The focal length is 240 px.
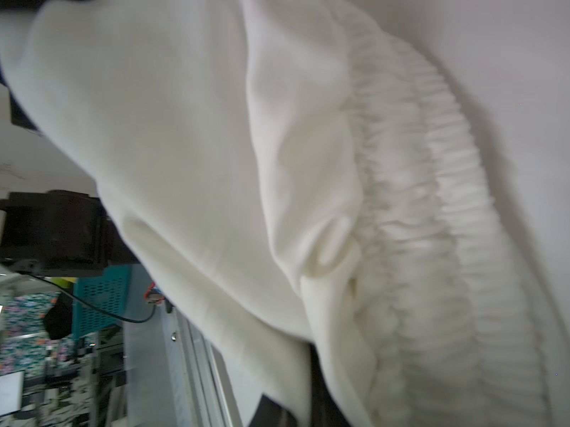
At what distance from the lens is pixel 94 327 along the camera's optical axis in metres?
0.67

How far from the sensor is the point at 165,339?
12.82 inches

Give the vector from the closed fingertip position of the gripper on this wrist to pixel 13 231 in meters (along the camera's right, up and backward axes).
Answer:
(-0.271, 0.034, -0.153)

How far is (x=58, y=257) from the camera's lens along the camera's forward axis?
10.62 inches

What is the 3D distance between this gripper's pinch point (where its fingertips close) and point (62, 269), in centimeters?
30.9

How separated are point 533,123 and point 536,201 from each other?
16mm

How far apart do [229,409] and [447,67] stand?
222 mm

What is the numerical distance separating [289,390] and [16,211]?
0.33m

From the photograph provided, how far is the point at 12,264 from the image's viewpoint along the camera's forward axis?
257 millimetres

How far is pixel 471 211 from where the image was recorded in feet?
0.19

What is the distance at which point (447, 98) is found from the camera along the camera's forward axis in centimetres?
6.0

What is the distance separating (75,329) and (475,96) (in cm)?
87.7

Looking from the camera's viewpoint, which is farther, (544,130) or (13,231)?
(13,231)

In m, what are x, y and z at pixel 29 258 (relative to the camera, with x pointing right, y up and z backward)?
(-0.260, -0.043, -0.258)

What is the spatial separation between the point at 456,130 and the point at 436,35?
0.03 meters

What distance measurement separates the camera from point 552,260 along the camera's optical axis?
0.159 feet

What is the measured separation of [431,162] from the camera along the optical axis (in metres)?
0.06

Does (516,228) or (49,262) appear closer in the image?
(516,228)

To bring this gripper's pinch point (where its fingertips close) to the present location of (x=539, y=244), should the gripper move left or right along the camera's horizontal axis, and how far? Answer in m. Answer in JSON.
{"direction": "right", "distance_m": 0.050}

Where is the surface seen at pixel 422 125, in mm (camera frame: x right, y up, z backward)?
(36, 21, -61)

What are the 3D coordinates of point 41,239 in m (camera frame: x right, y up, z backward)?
(-0.252, -0.025, -0.261)

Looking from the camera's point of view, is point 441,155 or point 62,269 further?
point 62,269

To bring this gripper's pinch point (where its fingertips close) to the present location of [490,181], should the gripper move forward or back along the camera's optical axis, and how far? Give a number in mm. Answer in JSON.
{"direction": "back", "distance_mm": 40}

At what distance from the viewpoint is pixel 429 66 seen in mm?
62

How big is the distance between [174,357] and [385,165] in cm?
32.7
